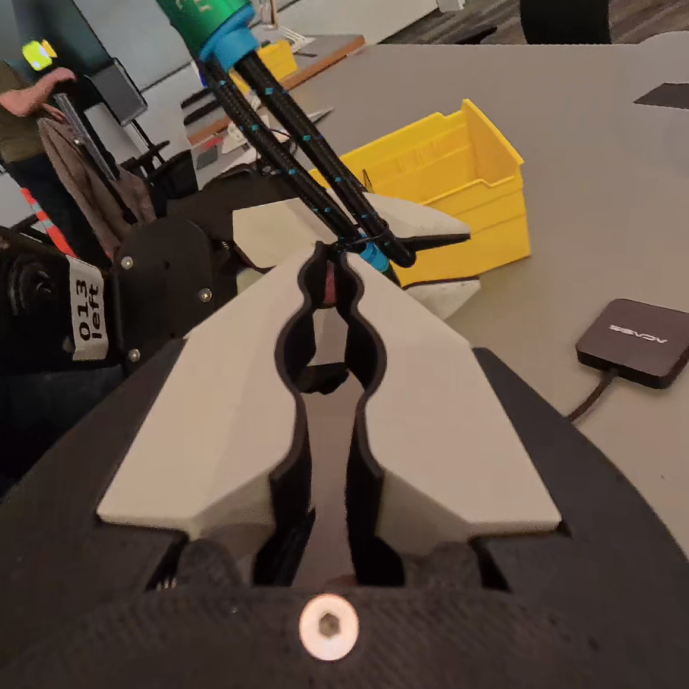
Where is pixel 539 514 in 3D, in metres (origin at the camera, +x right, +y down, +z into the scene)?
(0.026, 0.022, 0.069)

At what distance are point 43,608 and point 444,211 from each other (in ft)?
1.345

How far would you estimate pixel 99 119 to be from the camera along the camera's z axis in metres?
3.936

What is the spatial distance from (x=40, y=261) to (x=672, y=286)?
1.351ft

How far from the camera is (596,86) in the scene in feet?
2.156

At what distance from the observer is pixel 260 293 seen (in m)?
0.108

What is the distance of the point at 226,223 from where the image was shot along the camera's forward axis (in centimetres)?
19.2

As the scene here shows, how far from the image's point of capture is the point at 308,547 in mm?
348

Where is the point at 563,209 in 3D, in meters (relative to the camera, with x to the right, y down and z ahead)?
(0.224, -0.143, 0.491)

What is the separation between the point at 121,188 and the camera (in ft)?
6.412

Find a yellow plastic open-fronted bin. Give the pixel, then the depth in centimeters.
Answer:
(449, 173), 59.0 centimeters

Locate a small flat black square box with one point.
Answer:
(639, 341)

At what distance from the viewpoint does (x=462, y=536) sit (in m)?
0.066

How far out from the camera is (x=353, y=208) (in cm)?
13.5

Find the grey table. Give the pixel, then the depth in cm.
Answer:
[683, 198], 43.1 cm
